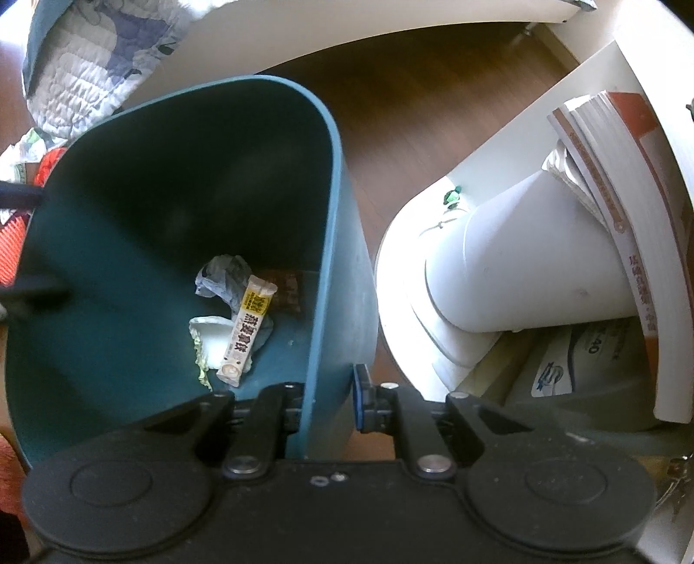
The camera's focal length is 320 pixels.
(1) pixel (586, 247) or pixel (498, 70) nearer to camera
Solution: pixel (586, 247)
(2) From the camera's point of view, which is nearer: pixel (520, 342) or the white cylindrical container at (521, 260)?
Solution: white cylindrical container at (521, 260)
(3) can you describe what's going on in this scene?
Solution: a black gripper is right up against the rim of an open bin that has a few bits of trash at the bottom. to the right there's a white curved shelf holding a white cylindrical object and a thick book, and a wooden floor shows behind. some quilted fabric with a blue pattern is at the upper left.
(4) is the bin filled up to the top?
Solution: no, it only has a few pieces of trash at the bottom.
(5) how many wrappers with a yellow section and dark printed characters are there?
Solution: there's just one wrapper like that.
(6) Pixel (504, 182) or pixel (500, 339): which one is farther away from the camera?
Solution: pixel (500, 339)
